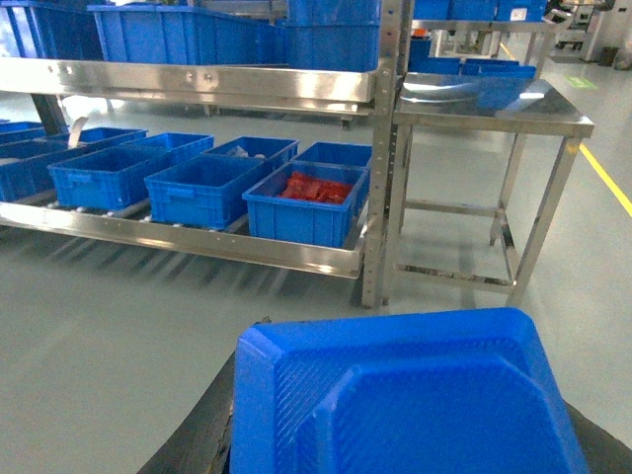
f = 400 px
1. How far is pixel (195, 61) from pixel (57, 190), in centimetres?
86.7
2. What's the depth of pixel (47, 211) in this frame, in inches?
60.2
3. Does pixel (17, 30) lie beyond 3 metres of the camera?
no
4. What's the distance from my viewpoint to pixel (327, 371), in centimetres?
7.1
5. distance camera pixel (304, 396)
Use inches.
2.7
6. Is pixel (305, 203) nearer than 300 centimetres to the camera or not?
yes
